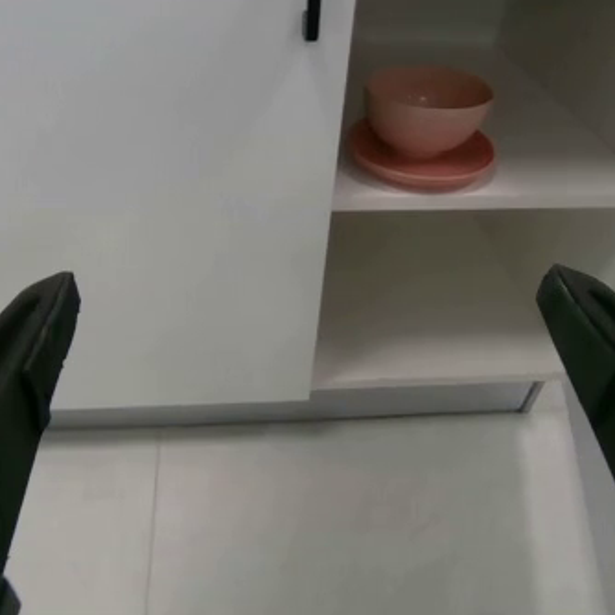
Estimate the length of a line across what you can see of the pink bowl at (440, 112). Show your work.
Actual span ≈ 12.8 cm
Edge pixels: (367, 112), (487, 112)
Span in the image = 487 − 367 = 120 px
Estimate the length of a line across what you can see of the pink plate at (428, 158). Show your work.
Actual span ≈ 15.7 cm
Edge pixels: (350, 151), (492, 164)
Span in the image = √((492 − 350)² + (164 − 151)²) = 143 px
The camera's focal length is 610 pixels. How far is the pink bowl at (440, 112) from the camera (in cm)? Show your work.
Depth = focal length × actual span / span in the image = 610 × 12.8 / 120 = 65.1 cm
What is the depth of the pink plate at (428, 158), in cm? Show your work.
Depth = focal length × actual span / span in the image = 610 × 15.7 / 143 = 67.0 cm
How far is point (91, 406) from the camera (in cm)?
77.9
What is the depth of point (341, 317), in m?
0.915
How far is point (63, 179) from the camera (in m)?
0.582
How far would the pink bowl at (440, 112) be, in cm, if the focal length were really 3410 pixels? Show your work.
Depth = focal length × actual span / span in the image = 3410 × 12.8 / 120 = 363.7 cm
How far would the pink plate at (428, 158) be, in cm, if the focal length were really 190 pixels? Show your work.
Depth = focal length × actual span / span in the image = 190 × 15.7 / 143 = 20.9 cm
